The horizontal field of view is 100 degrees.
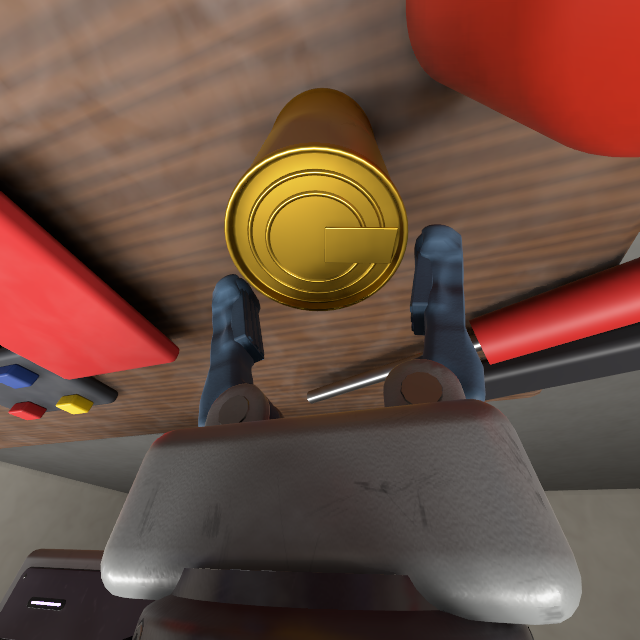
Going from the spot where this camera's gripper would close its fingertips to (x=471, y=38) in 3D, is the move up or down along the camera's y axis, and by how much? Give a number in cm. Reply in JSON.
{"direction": "up", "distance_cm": 4.7}

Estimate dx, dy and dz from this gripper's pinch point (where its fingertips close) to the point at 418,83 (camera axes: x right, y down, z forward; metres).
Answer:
(0.045, -0.097, 0.014)

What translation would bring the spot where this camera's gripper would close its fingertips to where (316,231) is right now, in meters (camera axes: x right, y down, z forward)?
(-0.005, -0.008, -0.030)

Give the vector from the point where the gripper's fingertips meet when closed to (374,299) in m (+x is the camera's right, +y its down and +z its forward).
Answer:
(0.045, 0.004, 0.123)

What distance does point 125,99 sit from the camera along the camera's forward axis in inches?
5.61

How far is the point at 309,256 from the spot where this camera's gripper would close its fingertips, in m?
0.024

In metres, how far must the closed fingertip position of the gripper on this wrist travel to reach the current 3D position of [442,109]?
0.110

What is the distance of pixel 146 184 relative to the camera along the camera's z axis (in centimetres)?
17.5

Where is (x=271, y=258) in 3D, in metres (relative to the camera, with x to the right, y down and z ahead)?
(-0.018, -0.023, 0.100)

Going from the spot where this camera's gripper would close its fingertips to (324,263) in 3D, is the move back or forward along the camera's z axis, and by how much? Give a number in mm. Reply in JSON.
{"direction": "back", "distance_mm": 20}

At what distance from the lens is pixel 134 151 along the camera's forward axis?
161 millimetres

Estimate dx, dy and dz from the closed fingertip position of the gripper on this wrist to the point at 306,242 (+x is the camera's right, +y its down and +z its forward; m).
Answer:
(-0.009, -0.005, -0.027)

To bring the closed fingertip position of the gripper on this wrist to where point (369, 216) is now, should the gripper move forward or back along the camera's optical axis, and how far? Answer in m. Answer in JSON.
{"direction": "back", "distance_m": 0.034}

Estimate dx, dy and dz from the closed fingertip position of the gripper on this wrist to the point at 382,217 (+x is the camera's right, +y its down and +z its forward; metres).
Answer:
(0.016, -0.011, -0.034)

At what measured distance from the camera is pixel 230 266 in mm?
221

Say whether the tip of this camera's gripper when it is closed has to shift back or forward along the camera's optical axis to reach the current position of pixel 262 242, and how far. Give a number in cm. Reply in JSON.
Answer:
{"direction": "back", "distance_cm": 2.6}

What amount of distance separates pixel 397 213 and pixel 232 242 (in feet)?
0.183

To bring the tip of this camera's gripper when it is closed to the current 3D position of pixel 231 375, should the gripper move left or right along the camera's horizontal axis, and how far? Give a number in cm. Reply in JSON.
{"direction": "left", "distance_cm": 3.3}

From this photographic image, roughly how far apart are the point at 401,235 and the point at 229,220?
0.056 metres

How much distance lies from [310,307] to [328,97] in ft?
0.319
